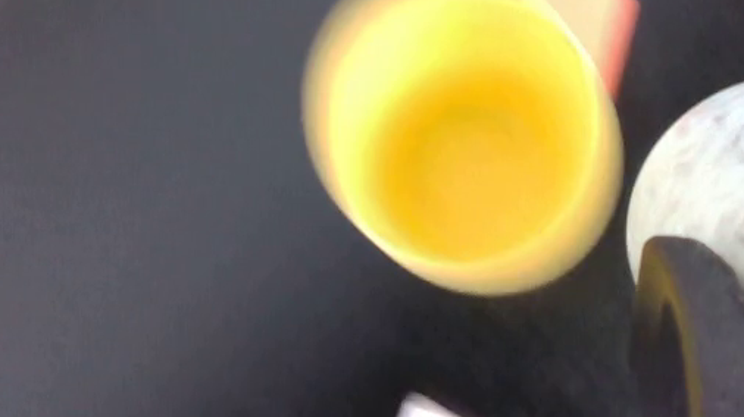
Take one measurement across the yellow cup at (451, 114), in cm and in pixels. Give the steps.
True span ≈ 13.7 cm
Endpoints: (339, 2), (588, 251)
Span in pixels = sqrt((588 - 339)^2 + (251 - 2)^2) = 352 px
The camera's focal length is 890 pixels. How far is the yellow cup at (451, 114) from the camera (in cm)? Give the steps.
Distance from the camera = focal length * true span / span in pixels = 890 * 13.7 / 352 = 34.6 cm
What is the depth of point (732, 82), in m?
0.335
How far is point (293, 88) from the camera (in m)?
0.358
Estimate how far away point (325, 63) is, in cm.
35.9
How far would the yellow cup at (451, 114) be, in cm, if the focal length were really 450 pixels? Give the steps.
Distance from the camera = focal length * true span / span in pixels = 450 * 13.7 / 352 = 17.5 cm
